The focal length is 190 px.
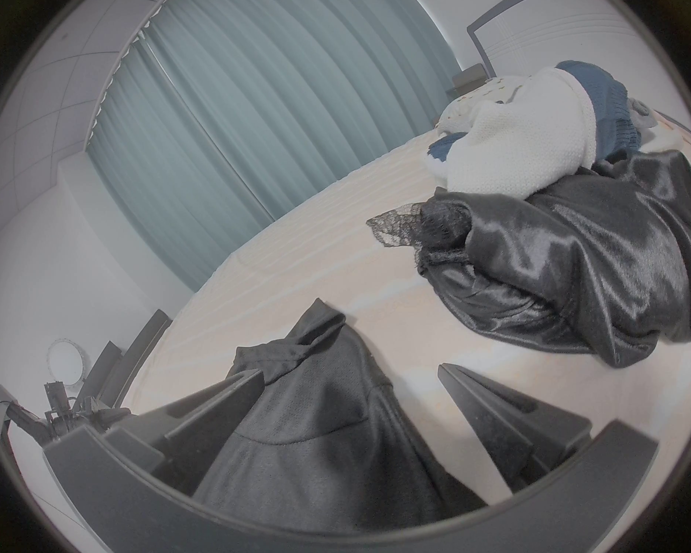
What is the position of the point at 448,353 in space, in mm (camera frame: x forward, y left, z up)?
(94, -57, -43)

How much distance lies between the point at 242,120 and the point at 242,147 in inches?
8.03

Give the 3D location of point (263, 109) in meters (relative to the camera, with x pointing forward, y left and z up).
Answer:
(0.978, 0.554, 1.130)

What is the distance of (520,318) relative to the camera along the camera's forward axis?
7.4 cm

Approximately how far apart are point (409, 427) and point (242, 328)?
26.4 centimetres

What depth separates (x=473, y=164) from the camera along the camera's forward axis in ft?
0.334

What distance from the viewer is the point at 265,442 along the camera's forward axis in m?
0.096

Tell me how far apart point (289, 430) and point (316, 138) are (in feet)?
4.730

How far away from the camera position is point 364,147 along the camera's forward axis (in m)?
1.134

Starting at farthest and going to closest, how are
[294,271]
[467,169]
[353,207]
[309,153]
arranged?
[309,153]
[353,207]
[294,271]
[467,169]

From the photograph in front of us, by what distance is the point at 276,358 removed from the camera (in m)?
0.145

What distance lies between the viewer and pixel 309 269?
0.280 m

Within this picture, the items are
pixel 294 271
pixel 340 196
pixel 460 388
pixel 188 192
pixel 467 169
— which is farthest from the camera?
pixel 188 192

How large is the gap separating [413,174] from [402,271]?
0.303m

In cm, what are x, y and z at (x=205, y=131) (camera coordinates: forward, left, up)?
(102.8, 106.7, 110.4)

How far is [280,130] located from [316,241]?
123.0 cm

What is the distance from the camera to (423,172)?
1.110ft

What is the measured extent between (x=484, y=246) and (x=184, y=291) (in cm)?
284.9

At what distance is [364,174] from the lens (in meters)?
0.680

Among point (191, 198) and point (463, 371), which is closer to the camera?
point (463, 371)

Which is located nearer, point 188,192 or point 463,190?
point 463,190

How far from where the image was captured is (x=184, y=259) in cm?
177.6
